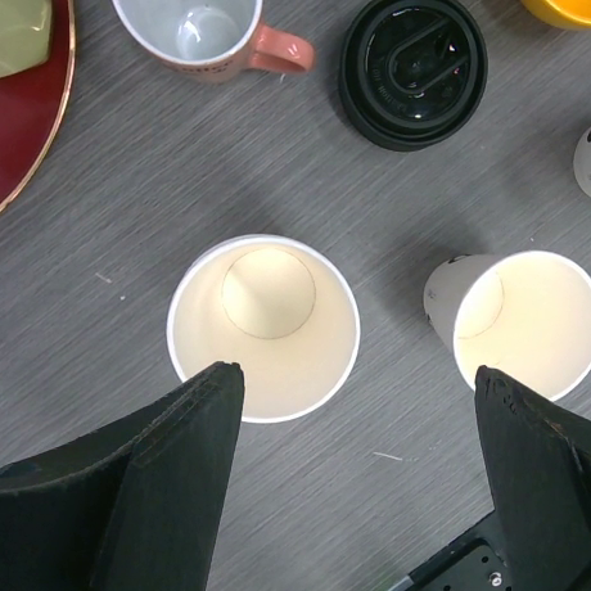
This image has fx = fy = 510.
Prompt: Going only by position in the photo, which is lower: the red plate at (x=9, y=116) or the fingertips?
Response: the fingertips

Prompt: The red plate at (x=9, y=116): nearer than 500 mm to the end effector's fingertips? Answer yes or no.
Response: yes

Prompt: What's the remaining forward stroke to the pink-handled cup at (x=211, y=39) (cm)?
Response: 25.1 cm

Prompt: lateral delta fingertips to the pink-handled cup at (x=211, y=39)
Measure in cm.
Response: left by 9.3 cm

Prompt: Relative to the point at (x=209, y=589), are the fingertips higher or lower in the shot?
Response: higher

